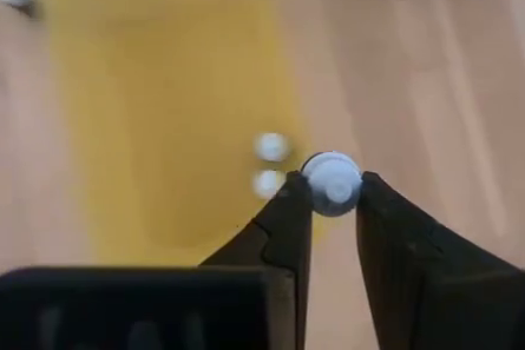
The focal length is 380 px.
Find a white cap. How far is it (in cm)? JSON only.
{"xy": [332, 180], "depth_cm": 9.8}
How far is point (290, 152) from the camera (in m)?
0.27
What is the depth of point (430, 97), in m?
0.28
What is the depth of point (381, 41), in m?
0.29
